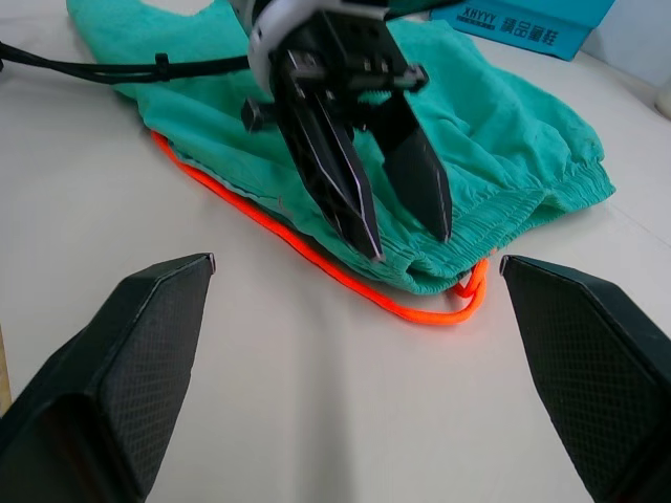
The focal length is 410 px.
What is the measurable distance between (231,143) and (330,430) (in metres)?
0.168

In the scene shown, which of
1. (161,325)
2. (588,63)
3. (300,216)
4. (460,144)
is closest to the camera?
(161,325)

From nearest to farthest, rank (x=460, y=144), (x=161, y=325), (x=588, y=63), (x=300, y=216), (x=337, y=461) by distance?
(x=161, y=325) < (x=337, y=461) < (x=300, y=216) < (x=460, y=144) < (x=588, y=63)

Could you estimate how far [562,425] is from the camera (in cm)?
7.5

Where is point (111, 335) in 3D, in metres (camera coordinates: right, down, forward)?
(-0.033, 0.013, 0.060)

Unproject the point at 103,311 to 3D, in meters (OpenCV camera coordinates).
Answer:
(-0.037, 0.010, 0.065)

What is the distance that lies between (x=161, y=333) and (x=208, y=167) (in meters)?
0.175

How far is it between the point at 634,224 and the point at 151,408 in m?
0.339

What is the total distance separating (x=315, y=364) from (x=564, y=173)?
0.240 m

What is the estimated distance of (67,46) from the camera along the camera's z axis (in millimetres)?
299

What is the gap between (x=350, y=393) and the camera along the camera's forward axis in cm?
15.9

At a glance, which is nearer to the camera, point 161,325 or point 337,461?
point 161,325

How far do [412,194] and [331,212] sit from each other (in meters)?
0.052

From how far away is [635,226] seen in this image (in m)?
0.292

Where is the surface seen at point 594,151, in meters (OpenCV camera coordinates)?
(0.196, -0.073, 0.307)

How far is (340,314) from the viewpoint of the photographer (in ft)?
0.603

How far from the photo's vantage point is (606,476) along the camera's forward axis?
0.207 ft

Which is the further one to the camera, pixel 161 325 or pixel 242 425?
pixel 242 425

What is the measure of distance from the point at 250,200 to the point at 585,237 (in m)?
0.215

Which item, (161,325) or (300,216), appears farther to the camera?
(300,216)

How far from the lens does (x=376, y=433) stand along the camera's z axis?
0.493 feet

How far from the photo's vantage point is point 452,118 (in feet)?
1.053

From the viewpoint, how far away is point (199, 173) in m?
0.230
